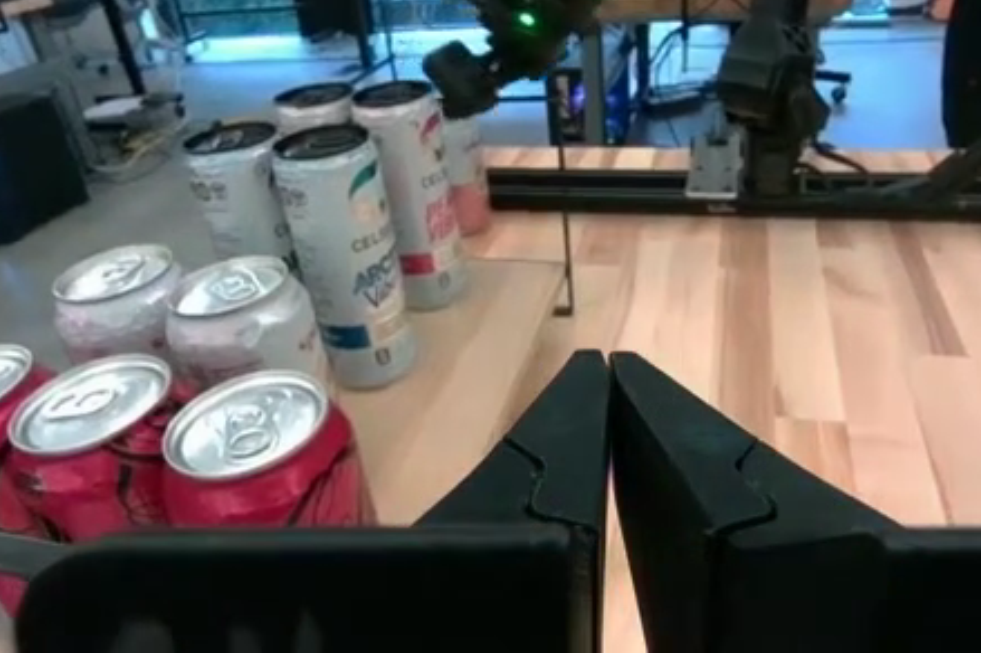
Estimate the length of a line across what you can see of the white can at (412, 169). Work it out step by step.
True span: about 16.1 cm
Opposite edges: (388, 84), (451, 301)
Apparent span = sqrt((451 - 388)^2 + (301 - 84)^2) = 226 px
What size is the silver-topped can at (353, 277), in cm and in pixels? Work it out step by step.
True span: about 16.1 cm
Opposite edges: (316, 128), (381, 386)
Apparent span = sqrt((381 - 316)^2 + (386 - 128)^2) = 266 px
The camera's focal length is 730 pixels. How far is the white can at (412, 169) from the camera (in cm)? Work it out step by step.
Depth = focal length * true span / apparent span = 730 * 16.1 / 226 = 52.0 cm
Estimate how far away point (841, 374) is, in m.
0.50
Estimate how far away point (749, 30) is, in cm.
67.5
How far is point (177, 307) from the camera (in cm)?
32.8
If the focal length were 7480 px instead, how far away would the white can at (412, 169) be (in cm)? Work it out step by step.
Depth = focal length * true span / apparent span = 7480 * 16.1 / 226 = 532.9 cm
